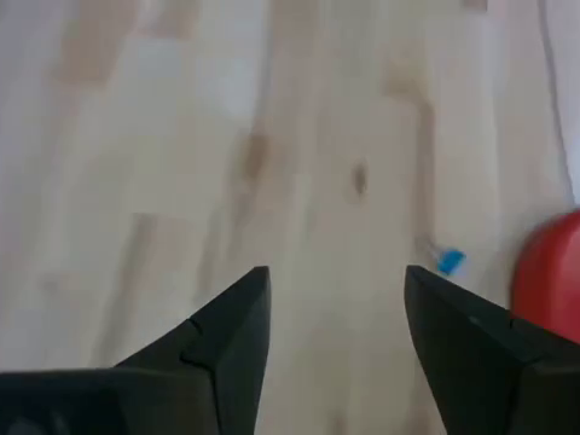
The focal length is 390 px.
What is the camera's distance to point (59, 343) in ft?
0.668

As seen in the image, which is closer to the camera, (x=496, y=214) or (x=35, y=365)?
(x=35, y=365)

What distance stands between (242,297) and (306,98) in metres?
0.205

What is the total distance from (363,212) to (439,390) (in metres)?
0.158

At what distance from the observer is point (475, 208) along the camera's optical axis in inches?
9.57

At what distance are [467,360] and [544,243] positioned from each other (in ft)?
0.610

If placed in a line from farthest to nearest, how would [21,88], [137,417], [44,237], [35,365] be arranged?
[21,88] → [44,237] → [35,365] → [137,417]

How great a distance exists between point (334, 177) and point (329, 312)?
0.083 m

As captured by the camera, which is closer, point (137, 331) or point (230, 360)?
point (230, 360)

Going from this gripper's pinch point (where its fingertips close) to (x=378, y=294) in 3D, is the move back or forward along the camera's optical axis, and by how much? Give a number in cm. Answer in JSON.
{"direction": "forward", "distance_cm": 11.2}

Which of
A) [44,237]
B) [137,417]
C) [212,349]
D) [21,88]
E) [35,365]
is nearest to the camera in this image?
[137,417]

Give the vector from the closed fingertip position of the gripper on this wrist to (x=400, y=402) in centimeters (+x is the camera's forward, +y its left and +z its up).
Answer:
(9.3, -4.2, -7.9)

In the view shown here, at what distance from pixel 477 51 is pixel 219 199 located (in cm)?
22.3

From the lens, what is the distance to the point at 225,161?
24.5 cm

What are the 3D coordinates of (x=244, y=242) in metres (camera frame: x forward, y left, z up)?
(0.227, 0.026, -0.014)

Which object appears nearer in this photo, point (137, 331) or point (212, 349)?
point (212, 349)

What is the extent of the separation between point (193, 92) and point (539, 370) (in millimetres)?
251

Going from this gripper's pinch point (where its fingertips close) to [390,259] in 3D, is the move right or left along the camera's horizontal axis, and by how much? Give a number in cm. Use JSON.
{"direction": "right", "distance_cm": 4.3}

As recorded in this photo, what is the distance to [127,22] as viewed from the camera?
0.914 ft

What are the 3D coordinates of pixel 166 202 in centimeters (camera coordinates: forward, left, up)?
(23.3, 7.2, 0.9)

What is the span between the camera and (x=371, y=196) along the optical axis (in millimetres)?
242

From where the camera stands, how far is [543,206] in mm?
246

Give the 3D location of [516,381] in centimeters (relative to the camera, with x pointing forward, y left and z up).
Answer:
(5.9, -3.5, -2.5)

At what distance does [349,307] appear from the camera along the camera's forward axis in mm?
217

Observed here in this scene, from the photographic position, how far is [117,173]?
0.782 ft

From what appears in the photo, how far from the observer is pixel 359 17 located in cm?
29.3

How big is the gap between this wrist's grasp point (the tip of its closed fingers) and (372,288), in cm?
12.0
